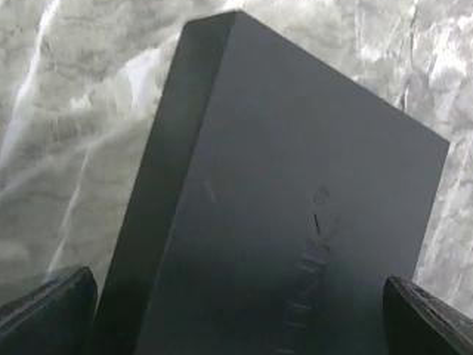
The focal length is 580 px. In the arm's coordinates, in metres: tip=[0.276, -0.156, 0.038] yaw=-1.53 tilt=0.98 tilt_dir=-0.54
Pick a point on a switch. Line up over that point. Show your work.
Switch: at (259, 303)
Where the gripper would land: (233, 287)
Error right in the image ≈ 0.005 m
Error up in the image ≈ -0.004 m
Image right, in the arm's axes = (cos(yaw), sin(yaw)) = (cos(-1.53), sin(-1.53)) = (0.041, -0.999)
Image up, in the arm's axes = (-sin(yaw), cos(yaw)) = (0.999, 0.041)
Move = error right × image right + error up × image up = 0.005 × (0.041, -0.999) + (-0.004) × (0.999, 0.041) = (-0.004, -0.005) m
Goal = tip + move = (0.276, -0.156) + (-0.004, -0.005) = (0.272, -0.161) m
Length of the move = √((-0.004)² + (-0.005)²) = 0.006 m
Already lined up (within 0.02 m)? 0.006 < 0.02, so yes
